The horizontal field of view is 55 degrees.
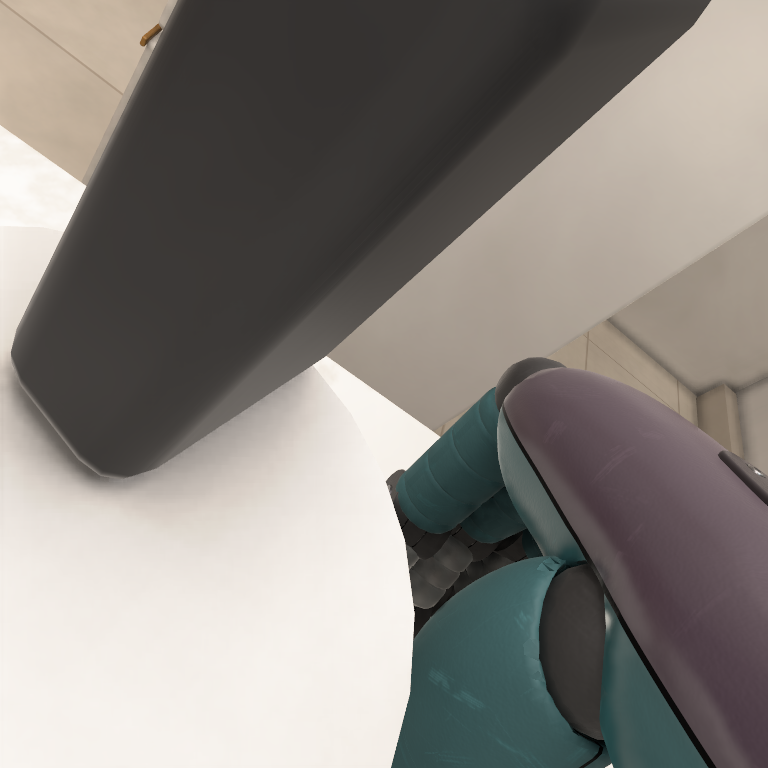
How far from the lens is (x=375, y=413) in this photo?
33.7cm

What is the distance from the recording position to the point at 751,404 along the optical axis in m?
2.208

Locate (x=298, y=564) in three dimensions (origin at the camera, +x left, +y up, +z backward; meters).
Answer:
(0.008, -0.016, -0.064)

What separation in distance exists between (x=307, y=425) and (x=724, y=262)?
2.156 metres

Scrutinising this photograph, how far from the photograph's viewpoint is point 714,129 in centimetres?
54.8

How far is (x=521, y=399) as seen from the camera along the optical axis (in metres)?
0.131

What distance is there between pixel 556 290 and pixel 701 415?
1.793 m

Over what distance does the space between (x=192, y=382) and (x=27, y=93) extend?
58.45 inches

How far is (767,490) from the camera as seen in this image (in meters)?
0.099

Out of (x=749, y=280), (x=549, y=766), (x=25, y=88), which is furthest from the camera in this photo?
(x=749, y=280)

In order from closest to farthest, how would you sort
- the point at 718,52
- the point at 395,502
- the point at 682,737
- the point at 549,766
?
the point at 682,737 < the point at 549,766 < the point at 395,502 < the point at 718,52

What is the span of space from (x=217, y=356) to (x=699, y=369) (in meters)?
2.432

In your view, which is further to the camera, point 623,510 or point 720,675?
point 623,510

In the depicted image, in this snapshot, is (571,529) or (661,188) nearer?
(571,529)

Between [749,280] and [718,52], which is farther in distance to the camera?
[749,280]

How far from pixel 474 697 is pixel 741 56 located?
0.547 m

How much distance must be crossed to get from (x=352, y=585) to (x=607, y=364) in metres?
2.124

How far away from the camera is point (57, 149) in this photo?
1274 millimetres

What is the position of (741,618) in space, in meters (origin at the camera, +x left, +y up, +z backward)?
(-0.038, -0.025, -0.077)

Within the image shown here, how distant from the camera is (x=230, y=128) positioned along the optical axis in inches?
1.30

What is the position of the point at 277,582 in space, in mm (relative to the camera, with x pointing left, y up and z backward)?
(9, -17, -62)

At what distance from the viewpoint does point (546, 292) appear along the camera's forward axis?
2.261 feet

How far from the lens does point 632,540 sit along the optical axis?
0.302ft
